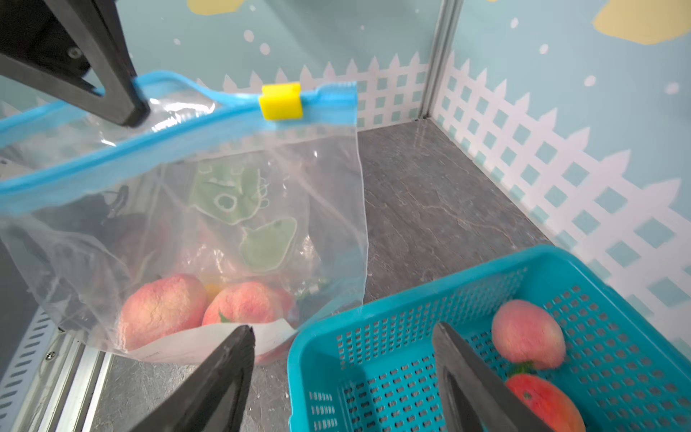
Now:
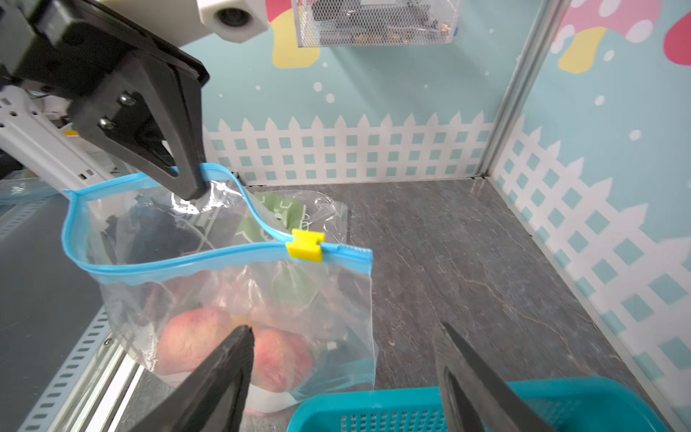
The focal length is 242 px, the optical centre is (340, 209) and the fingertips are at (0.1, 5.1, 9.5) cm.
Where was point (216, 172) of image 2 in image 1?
[157, 85]
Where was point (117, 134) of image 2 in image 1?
[3, 43]
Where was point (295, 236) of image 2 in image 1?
[266, 93]
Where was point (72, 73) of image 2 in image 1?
out of view
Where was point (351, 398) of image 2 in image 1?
[343, 317]
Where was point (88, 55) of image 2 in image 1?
out of view
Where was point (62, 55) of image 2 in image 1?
out of view
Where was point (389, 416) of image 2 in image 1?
[380, 324]
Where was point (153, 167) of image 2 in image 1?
[66, 87]
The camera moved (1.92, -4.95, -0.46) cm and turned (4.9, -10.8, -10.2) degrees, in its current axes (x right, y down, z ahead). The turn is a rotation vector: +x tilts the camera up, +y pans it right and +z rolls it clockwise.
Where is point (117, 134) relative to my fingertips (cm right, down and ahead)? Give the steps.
Match in image 1: (3, 43)
Lens distortion: small, but non-square pixels can throw off triangulation
Depth ≈ 15.8 cm
Right of the camera ≈ -14.6 cm
Down from the camera ≈ -4.5 cm
Offset = (right, down, depth) − fingertips = (-14.6, -4.5, 15.8) − (0.1, 5.1, 9.5) = (-14.7, -9.6, 6.3) cm
Would the fingertips close on that exact spot? no
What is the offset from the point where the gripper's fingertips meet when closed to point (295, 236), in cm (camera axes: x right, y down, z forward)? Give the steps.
Match in image 1: (266, 93)
Lens distortion: small
With the camera's turn undone = (266, 93) rotated by (-4.9, 10.8, 10.2) degrees = (333, 114)
Disparity in y = 114 − 236 = -122 px
Pixels from centre = 114 − 209 = -95 px
Depth = (focal length × move down − pixels from centre × move ahead) ÷ disparity = (242 × (-4.95) − (-95) × (-0.46)) ÷ (-122) = (-1197.9 − 43.7) ÷ (-122) = -1241.6 ÷ (-122) = 10.2 cm
Right of the camera = (x − centre x) × depth ÷ focal length = (295 − 340) × 10.2 ÷ 242 = -1.9 cm
Down from the camera = (y − centre y) × depth ÷ focal length = (236 − 209) × 10.2 ÷ 242 = 1.1 cm
Offset = (right, down, depth) − fingertips = (-1.9, 1.1, 10.2) − (0.1, 5.1, 9.5) = (-2.0, -4.0, 0.7) cm
Would the fingertips close on that exact spot? no
